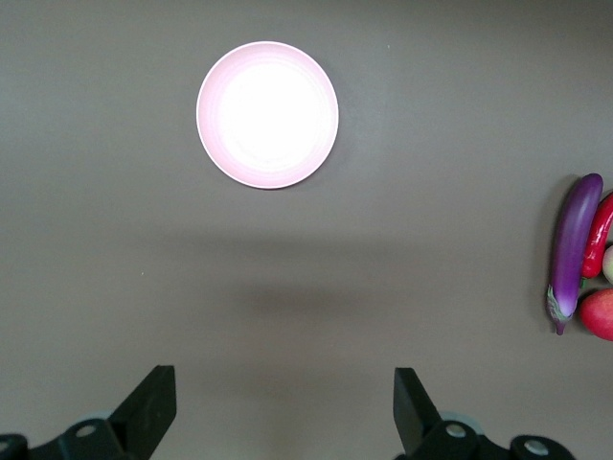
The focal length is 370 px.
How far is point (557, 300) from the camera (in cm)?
55.9
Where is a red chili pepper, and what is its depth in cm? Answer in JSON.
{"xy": [597, 235], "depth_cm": 54.7}
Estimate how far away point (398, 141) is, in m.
0.55
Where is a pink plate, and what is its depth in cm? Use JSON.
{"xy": [266, 107], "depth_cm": 52.6}
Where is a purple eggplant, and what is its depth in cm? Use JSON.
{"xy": [579, 206], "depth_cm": 53.1}
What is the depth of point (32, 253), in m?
0.57
